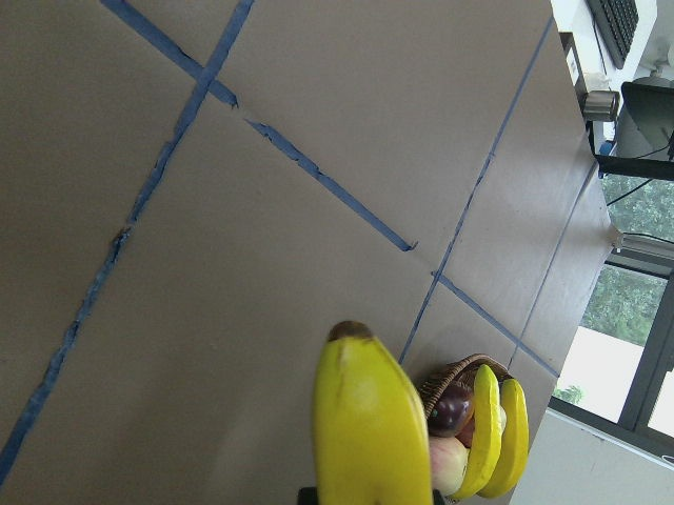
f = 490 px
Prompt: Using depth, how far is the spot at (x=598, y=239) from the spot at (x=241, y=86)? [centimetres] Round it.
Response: 109 centimeters

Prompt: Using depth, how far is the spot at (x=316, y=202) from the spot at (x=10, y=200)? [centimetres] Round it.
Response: 23 centimeters

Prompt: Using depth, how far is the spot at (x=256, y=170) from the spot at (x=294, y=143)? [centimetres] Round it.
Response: 4 centimeters

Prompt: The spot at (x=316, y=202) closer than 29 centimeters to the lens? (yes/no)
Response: no

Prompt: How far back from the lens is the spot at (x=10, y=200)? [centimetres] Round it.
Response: 25 centimeters

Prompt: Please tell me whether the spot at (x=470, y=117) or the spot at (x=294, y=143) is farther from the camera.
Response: the spot at (x=470, y=117)

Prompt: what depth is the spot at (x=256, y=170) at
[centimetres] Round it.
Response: 37 centimeters

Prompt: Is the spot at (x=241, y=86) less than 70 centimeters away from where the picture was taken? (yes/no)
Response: yes

